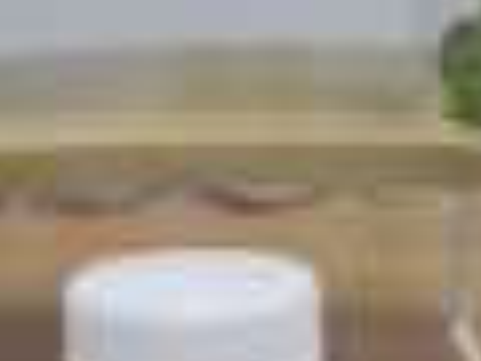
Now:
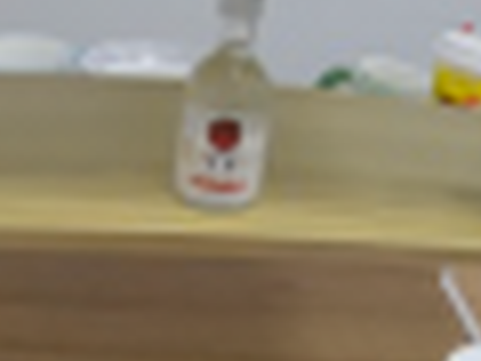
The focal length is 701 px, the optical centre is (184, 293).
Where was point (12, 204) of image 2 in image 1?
out of view
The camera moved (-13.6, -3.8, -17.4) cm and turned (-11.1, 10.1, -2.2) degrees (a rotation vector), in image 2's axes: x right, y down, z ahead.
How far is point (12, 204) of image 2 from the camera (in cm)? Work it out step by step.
Same point in image 1: out of view, so can't triangulate
Estimated depth ≈ 30.7 cm
